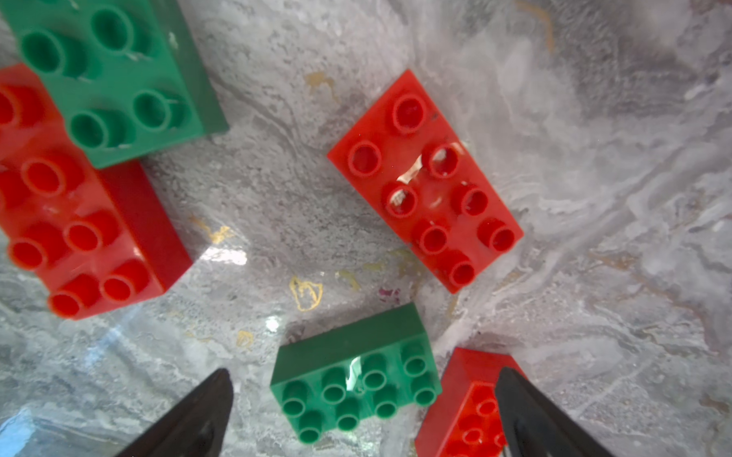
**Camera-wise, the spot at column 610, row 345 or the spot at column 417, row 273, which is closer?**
the spot at column 417, row 273

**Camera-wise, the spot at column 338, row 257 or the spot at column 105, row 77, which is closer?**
the spot at column 105, row 77

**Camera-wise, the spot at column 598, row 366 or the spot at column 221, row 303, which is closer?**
the spot at column 221, row 303

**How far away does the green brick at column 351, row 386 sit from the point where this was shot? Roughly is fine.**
0.11 m

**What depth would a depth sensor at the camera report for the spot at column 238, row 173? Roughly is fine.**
0.10 m

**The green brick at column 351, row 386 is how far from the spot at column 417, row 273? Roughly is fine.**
0.05 m

